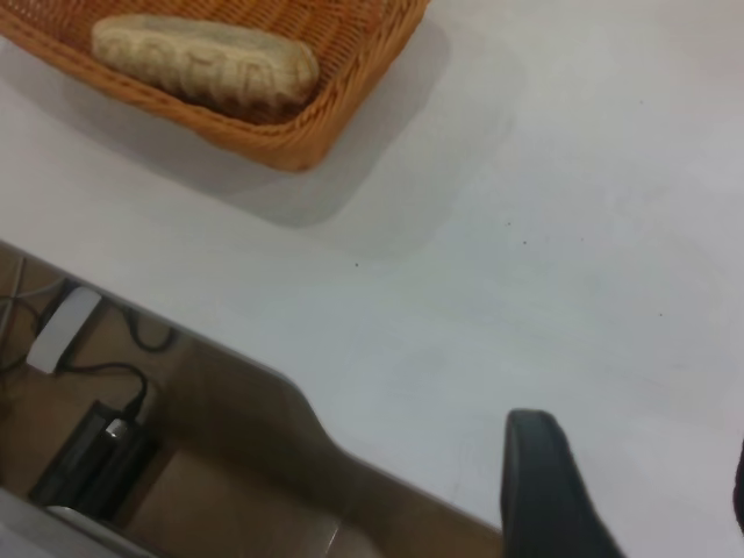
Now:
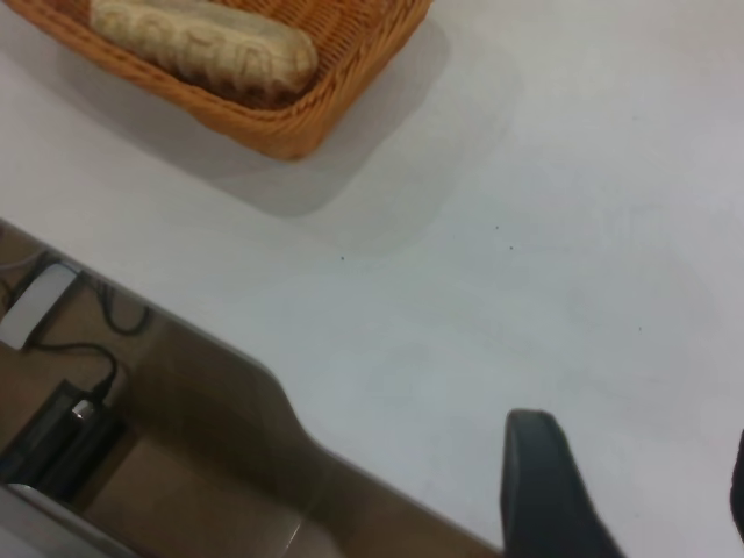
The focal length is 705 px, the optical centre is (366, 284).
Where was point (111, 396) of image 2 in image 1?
[142, 414]
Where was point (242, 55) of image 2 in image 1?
[244, 71]
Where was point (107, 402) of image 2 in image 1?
[139, 420]
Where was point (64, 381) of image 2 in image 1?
[96, 402]
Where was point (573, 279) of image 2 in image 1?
[590, 269]
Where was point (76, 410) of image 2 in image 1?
[110, 430]
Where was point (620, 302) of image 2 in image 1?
[639, 290]
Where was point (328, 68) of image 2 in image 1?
[329, 77]
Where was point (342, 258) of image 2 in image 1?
[356, 265]
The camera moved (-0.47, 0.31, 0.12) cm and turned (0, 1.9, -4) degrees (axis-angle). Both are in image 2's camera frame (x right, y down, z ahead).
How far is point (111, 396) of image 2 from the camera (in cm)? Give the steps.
In image 1: (142, 414)
Lens distortion: small
Without the rotation = (142, 414) rotated by (0, -1.9, 4) degrees = (107, 399)
Parallax in x = 107 - 111 = -4 px, too small to triangulate
Estimated depth ≈ 114.2 cm
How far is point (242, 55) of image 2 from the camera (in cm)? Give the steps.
In image 1: (244, 71)
Lens distortion: small
Without the rotation = (244, 71) rotated by (0, -1.9, 4) degrees = (235, 61)
Parallax in x = 235 - 242 = -7 px, too small to triangulate
Estimated depth ≈ 41.8 cm
